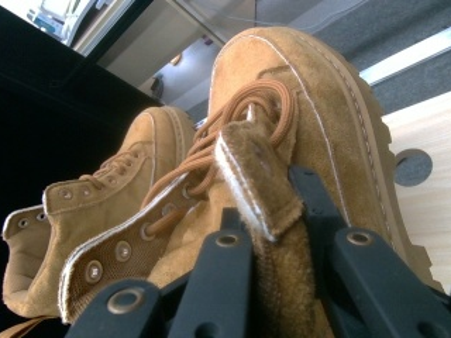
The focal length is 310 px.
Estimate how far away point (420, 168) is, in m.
0.364
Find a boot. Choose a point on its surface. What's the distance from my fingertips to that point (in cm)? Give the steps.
Where the fingertips would meet: pixel (273, 187), depth ≈ 11.2 cm
Boot: pixel (92, 202), depth ≈ 26.2 cm
Forward = object depth − fingertip depth = 26.2 − 11.2 = 15.0 cm
Right of the fingertips ≈ -14.3 cm
Down from the fingertips ≈ 2.2 cm
Straight-line distance = √(forward² + right² + down²) = √(15.0² + (-14.3)² + 2.2²) = 20.8 cm
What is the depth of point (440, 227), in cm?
32.8
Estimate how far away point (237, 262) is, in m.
0.066
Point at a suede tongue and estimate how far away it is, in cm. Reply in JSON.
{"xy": [267, 190], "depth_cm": 8.4}
